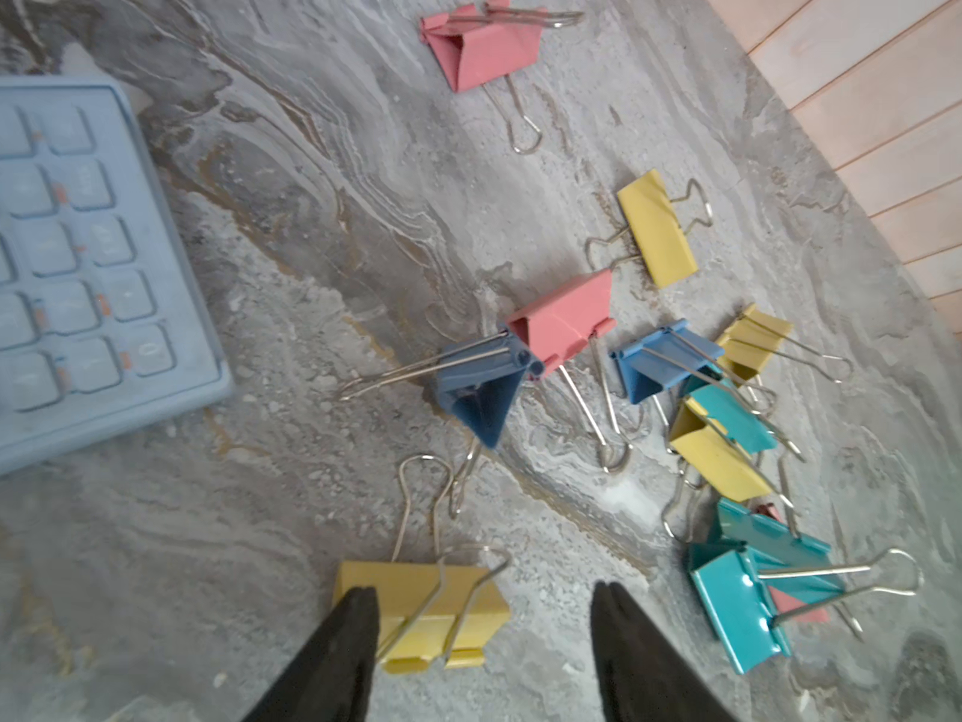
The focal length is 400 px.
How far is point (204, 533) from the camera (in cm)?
10.6
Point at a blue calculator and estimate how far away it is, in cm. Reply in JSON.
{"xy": [41, 282], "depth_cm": 8.8}
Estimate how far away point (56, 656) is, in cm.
9.0
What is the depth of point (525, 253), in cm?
17.2
